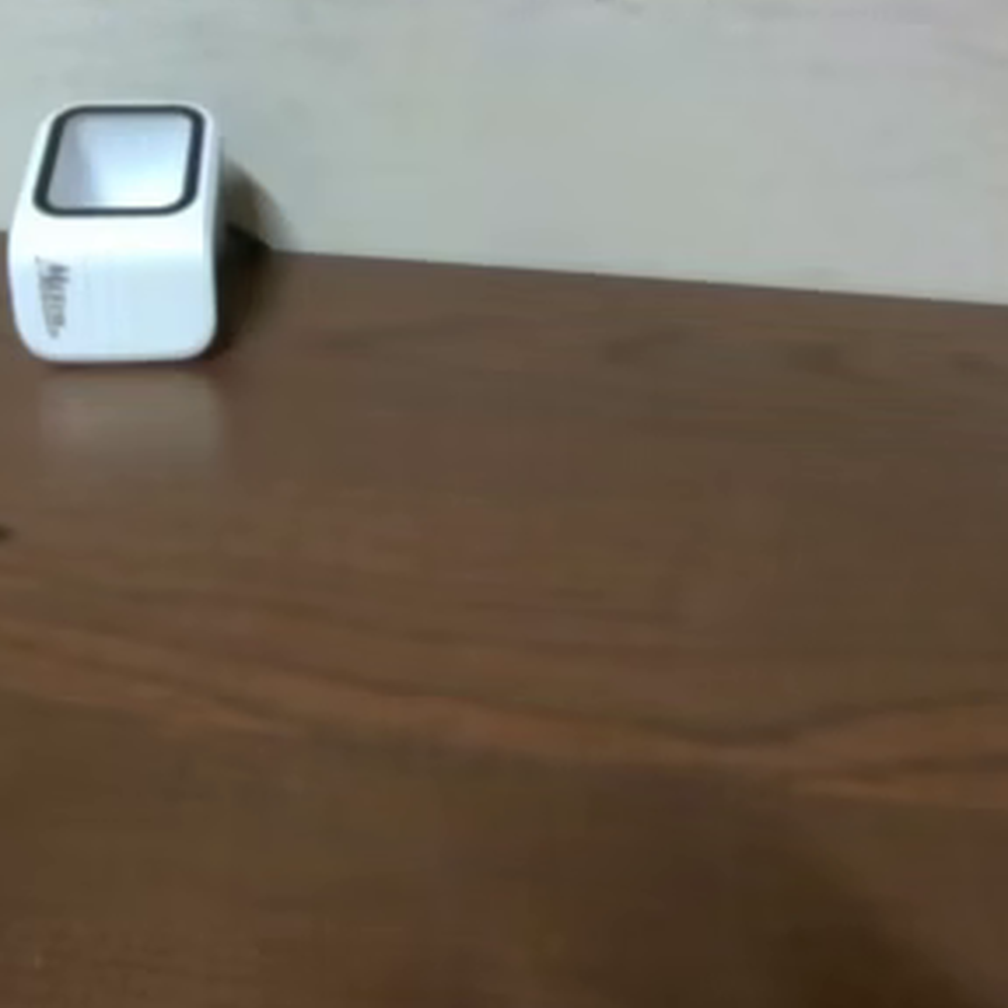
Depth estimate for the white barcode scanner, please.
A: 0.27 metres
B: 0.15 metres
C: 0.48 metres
C: 0.48 metres
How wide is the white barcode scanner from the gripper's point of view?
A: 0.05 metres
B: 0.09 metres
B: 0.09 metres
